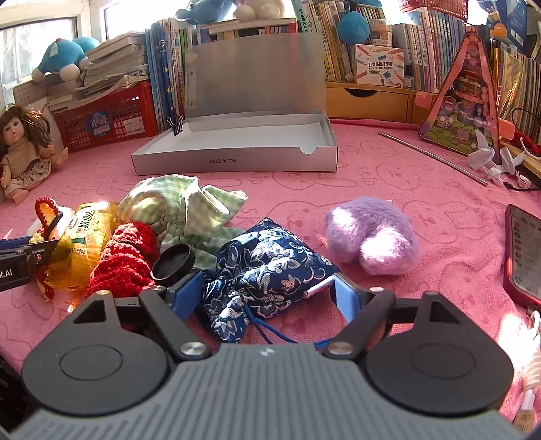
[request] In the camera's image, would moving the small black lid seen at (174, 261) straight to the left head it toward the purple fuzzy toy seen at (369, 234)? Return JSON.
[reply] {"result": "no"}
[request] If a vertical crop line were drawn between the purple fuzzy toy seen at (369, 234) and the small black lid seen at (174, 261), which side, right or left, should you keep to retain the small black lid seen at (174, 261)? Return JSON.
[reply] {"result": "left"}
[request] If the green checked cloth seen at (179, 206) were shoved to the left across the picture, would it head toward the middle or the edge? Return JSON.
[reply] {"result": "the edge"}
